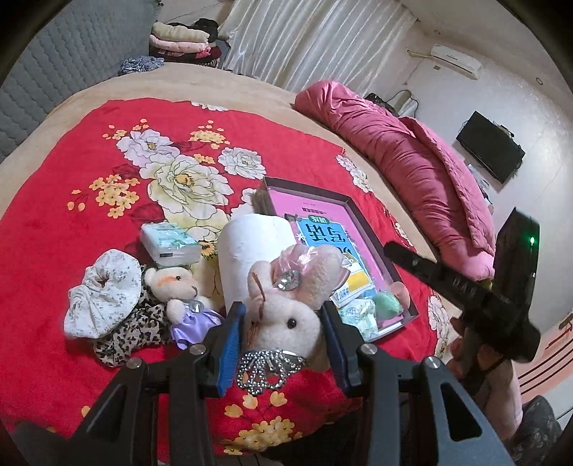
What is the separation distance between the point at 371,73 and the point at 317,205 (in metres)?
3.248

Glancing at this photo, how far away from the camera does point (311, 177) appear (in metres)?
0.538

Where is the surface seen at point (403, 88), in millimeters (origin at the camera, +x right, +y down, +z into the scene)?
(1836, -2508, 2334)

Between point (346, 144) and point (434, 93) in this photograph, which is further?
point (434, 93)

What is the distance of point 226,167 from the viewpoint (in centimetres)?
41.2

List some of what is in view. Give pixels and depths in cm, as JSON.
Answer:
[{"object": "pale pink plush bunny", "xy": [290, 311], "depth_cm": 9.8}, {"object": "leopard scrunchie", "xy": [125, 333], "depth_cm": 14.8}, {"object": "purple dress", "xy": [194, 327], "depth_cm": 17.8}, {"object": "dark tray", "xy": [369, 228], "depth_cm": 43.9}, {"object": "tissue pack", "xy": [168, 242], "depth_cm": 19.9}, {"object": "white scrunchie", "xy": [103, 293], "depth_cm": 14.0}]

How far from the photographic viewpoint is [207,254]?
0.265 metres

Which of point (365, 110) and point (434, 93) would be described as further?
point (434, 93)

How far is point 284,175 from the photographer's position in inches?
19.15

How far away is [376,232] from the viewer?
49.7cm

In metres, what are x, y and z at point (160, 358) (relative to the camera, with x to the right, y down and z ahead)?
(-0.118, 0.103, 0.167)

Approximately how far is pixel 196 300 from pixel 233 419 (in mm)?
125

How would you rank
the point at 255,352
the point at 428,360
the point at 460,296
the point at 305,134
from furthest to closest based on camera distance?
1. the point at 305,134
2. the point at 460,296
3. the point at 255,352
4. the point at 428,360

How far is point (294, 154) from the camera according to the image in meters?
0.578

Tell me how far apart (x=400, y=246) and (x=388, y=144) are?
0.856 m

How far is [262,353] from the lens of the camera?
0.290ft

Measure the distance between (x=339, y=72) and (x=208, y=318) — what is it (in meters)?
3.270

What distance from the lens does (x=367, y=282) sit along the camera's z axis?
0.991 ft
